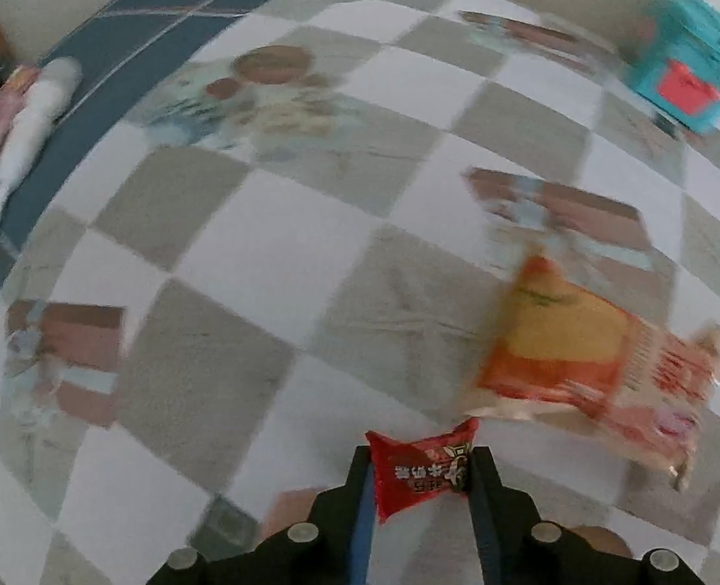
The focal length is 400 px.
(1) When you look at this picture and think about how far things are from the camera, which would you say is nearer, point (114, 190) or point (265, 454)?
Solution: point (265, 454)
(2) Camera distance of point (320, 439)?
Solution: 128 mm
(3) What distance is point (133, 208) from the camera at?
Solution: 170 mm
